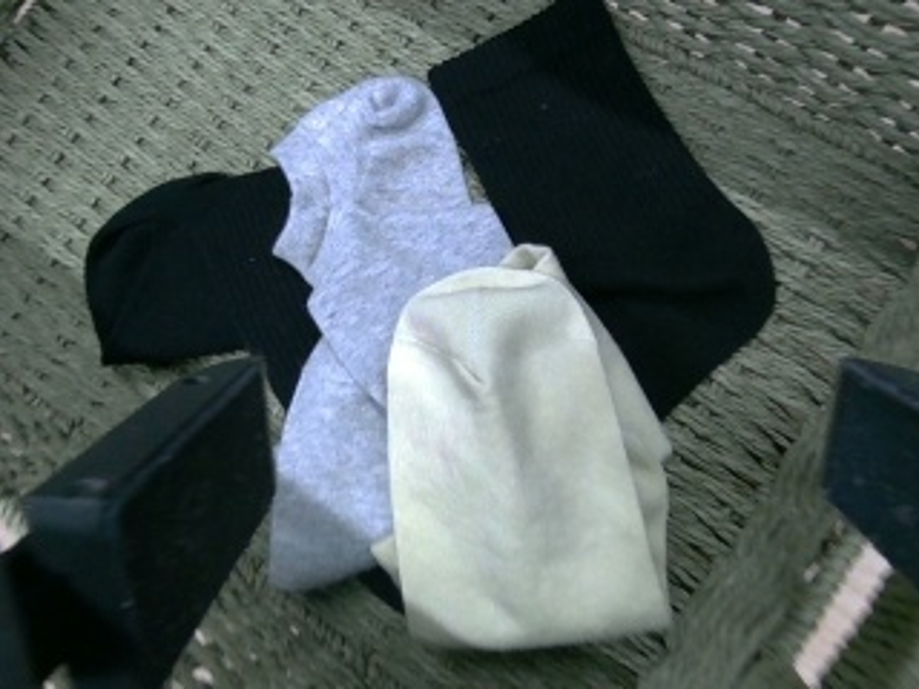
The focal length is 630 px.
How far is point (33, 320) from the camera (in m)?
0.257
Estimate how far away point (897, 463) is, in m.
0.079
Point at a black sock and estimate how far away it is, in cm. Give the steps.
Location: (601, 190)
Edges: (501, 39), (720, 359)
Apparent span = sqrt((720 - 501)^2 + (359 - 39)^2) = 388 px
True span ≈ 14.7 cm
Distance from the camera = focal length * true span / apparent span = 630 * 14.7 / 388 = 23.9 cm
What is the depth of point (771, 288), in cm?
21.6
